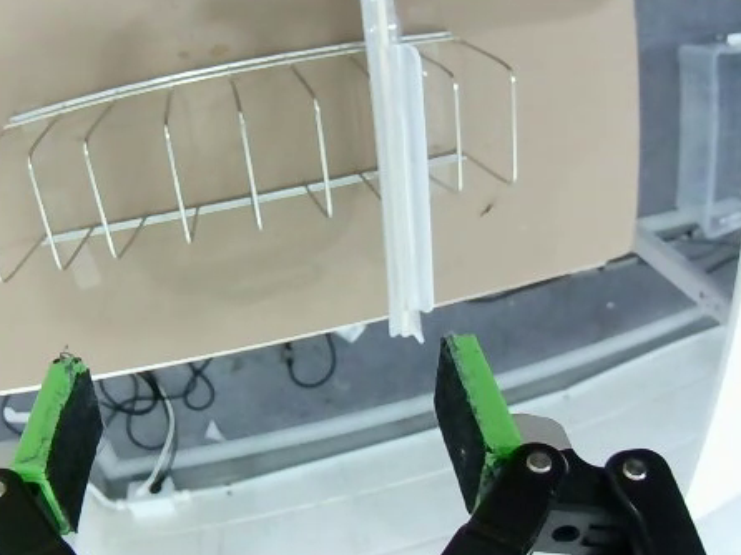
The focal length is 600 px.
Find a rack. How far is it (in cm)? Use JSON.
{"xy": [186, 213], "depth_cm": 40.9}
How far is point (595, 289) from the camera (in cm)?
163.8
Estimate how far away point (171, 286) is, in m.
0.43
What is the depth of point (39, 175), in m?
0.39
